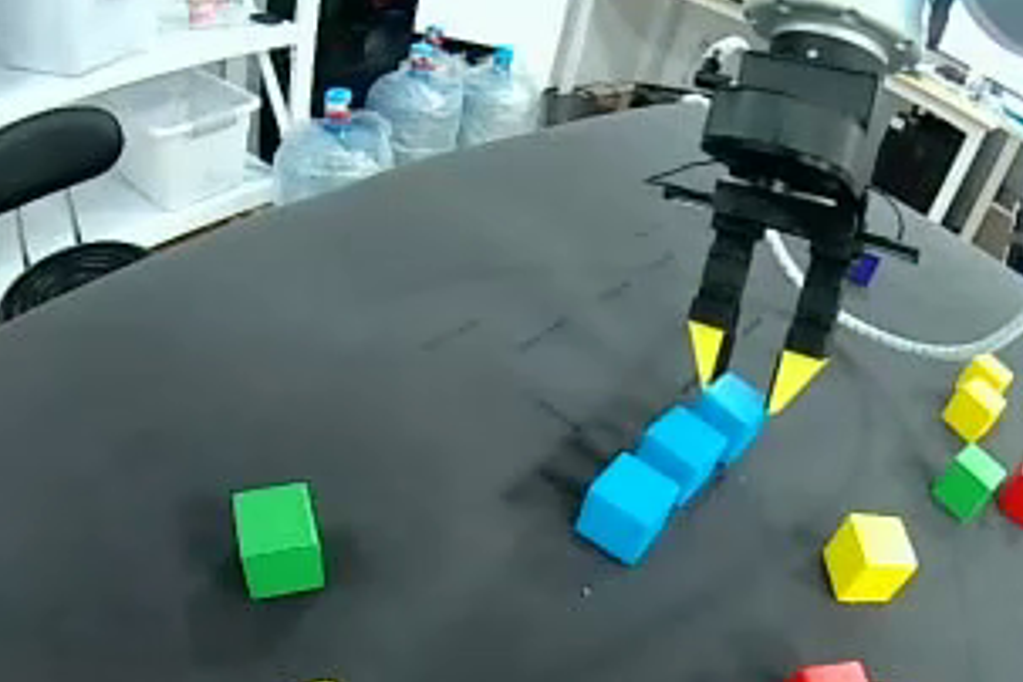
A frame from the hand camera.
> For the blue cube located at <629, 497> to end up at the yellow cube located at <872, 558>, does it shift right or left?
right
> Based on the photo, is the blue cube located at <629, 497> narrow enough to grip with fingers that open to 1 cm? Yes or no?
no
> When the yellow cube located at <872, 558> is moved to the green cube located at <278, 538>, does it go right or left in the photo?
left
